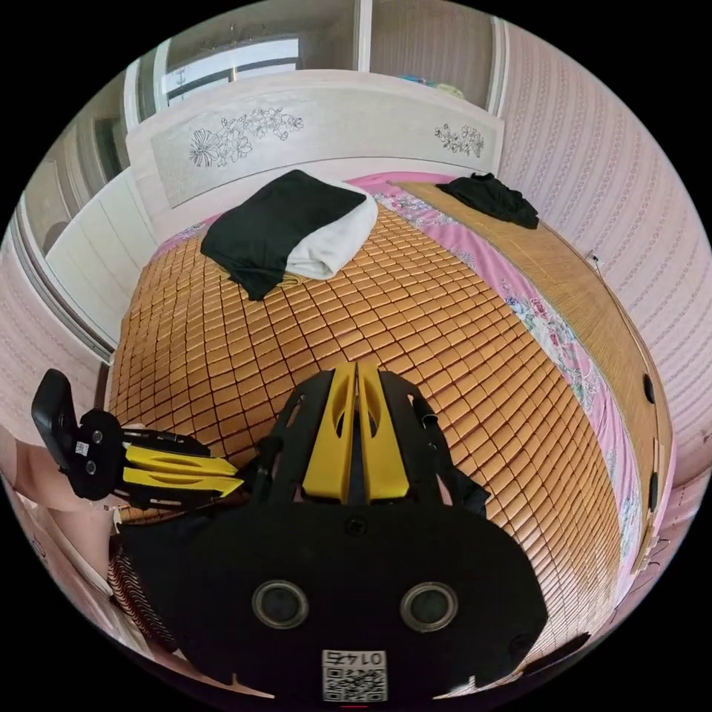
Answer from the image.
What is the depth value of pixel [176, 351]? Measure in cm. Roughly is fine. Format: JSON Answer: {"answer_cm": 26}
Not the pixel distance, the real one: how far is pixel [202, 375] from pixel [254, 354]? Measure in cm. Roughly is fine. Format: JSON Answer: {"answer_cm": 8}
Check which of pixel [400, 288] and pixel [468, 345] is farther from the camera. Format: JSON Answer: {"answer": "pixel [400, 288]"}
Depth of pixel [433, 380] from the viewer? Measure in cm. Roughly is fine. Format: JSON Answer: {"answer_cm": 25}
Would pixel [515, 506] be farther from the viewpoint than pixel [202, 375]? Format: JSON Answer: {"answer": false}
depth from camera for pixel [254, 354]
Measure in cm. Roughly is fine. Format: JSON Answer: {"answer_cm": 26}
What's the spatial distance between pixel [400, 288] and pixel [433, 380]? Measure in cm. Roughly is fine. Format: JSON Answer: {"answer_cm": 17}
